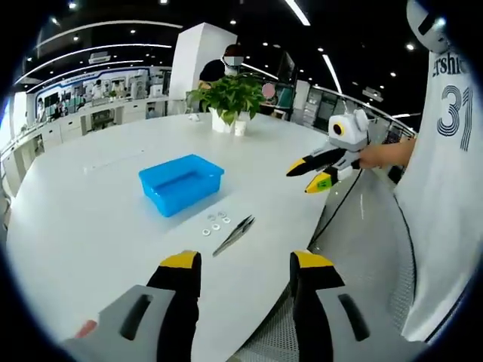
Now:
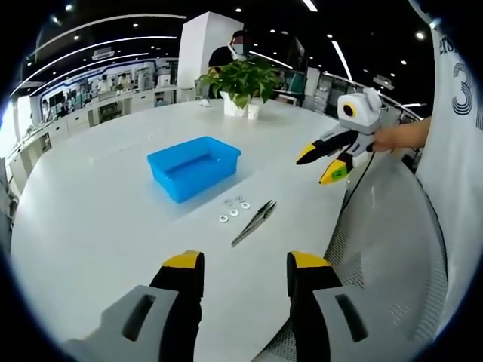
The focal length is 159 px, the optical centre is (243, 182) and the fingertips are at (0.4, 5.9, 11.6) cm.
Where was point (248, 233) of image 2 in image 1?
[228, 245]
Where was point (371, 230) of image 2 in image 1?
[347, 241]
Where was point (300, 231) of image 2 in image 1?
[277, 243]
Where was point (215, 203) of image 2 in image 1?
[199, 218]
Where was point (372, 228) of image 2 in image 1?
[348, 239]
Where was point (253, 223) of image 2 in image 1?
[233, 236]
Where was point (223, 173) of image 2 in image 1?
[206, 191]
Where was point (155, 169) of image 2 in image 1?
[146, 185]
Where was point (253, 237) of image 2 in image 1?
[233, 249]
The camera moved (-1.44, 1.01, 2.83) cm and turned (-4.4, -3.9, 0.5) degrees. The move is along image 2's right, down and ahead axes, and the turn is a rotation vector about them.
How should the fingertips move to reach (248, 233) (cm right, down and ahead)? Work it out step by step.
Same point in image 1: (228, 245)
Lens distortion: small
With the camera's turn undone = (228, 245) rotated by (4.4, 3.9, -0.5) degrees = (240, 231)
Shift in x = 240 − 248 = -8 px, too small to triangulate
Estimated depth ≈ 23.1 cm
Right of the camera ≈ 0.7 cm
Down from the camera ≈ 7.7 cm
From the fingertips = (right, down, depth) − fingertips = (0.7, 7.7, 23.1) − (0.4, 5.9, 11.6) = (0.3, 1.8, 11.5) cm
Between the fingers? no
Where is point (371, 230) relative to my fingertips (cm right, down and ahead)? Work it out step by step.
Same point in image 1: (347, 241)
Lens distortion: too large to triangulate
Estimated depth ≈ 20.6 cm
Right of the camera ≈ 22.8 cm
Down from the camera ≈ 8.7 cm
From the fingertips = (right, down, depth) − fingertips = (22.8, 8.7, 20.6) − (0.4, 5.9, 11.6) = (22.4, 2.8, 9.0) cm
Between the fingers? no
